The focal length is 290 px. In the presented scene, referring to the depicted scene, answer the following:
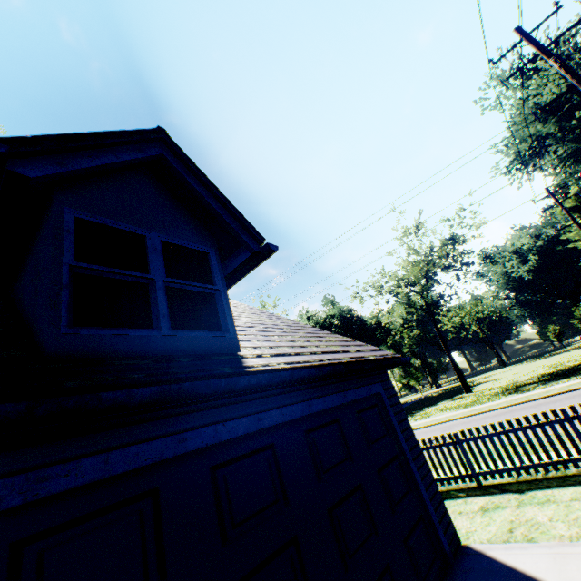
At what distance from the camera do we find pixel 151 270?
3.58 meters

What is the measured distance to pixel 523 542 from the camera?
4773 millimetres

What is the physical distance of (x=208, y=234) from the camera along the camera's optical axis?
4.72 m

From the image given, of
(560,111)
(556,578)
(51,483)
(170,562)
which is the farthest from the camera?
(560,111)

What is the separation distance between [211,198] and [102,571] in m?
4.05

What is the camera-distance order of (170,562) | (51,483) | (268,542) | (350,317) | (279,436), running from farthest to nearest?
(350,317) → (279,436) → (268,542) → (170,562) → (51,483)

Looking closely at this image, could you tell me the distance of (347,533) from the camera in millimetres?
3598

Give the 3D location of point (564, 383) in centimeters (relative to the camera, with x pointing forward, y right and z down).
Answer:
(1792, 1689, 574)

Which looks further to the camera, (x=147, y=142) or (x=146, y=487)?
(x=147, y=142)

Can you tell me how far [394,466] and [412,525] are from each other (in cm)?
81

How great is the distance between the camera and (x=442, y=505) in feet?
18.1

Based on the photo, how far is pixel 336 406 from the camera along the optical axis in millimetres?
4695

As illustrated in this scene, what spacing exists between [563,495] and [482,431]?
8.37 m

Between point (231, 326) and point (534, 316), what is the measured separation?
301ft

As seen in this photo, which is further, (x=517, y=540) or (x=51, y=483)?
(x=517, y=540)

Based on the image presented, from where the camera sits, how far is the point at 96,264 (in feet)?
11.0

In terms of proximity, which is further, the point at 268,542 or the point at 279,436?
the point at 279,436

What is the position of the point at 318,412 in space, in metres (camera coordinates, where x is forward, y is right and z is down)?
(4.30, 0.41, 1.81)

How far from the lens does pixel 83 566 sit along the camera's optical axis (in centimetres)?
190

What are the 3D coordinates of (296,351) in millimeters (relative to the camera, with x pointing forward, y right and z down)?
(4824, 98, 1018)

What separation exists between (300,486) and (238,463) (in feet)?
3.11

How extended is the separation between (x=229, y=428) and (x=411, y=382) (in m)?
74.0

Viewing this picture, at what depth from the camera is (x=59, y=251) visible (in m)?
2.91
